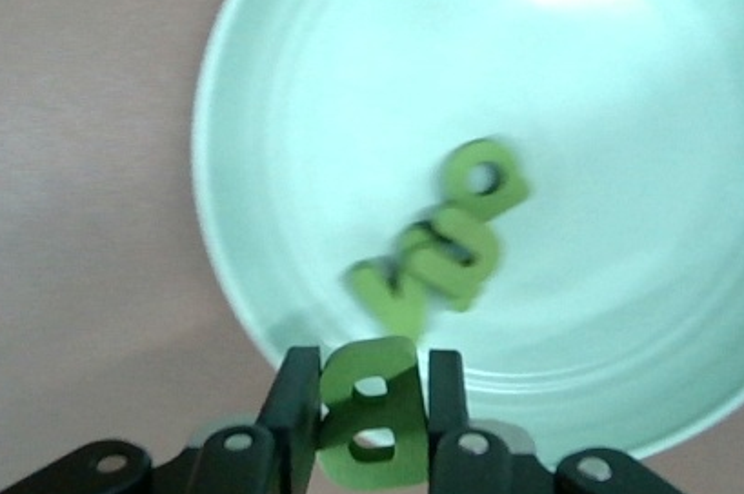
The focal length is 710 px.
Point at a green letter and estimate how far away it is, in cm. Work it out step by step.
Position in the image: (368, 414)
Endpoints: (363, 342), (376, 489)
Size in the image = sqrt((376 - 363)**2 + (489 - 342)**2) = 148 px
Real size ~ 3.1 cm
Depth = focal length * real size / size in the image = 710 * 3.1 / 148 = 14.9 cm
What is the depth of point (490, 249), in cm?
21.8
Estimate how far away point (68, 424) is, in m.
0.232
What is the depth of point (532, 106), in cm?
22.3
